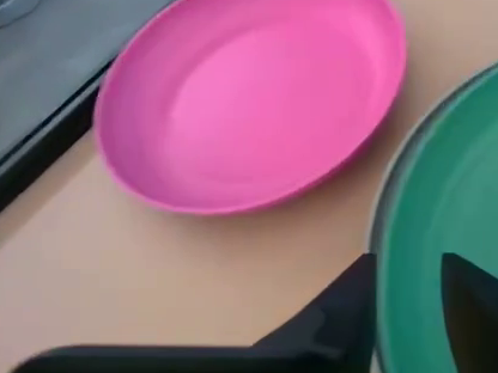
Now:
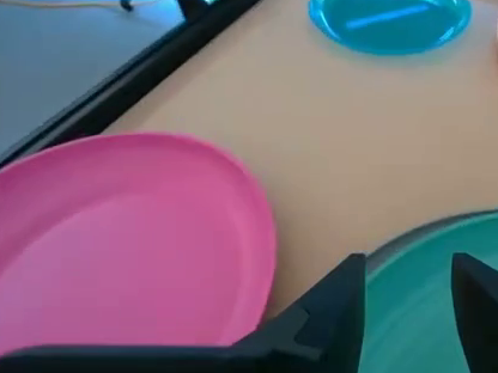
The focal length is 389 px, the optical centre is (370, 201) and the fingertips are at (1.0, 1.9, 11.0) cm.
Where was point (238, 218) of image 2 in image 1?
[371, 47]
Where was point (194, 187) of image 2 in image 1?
[333, 17]
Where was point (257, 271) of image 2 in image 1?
[384, 92]
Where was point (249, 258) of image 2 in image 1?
[377, 82]
